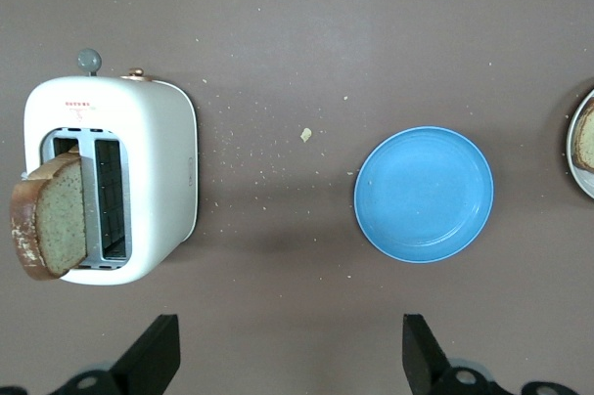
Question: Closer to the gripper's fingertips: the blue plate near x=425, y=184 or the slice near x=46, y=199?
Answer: the slice

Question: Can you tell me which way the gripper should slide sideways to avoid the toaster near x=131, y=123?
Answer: right

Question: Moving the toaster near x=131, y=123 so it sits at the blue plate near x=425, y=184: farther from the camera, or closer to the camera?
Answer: farther

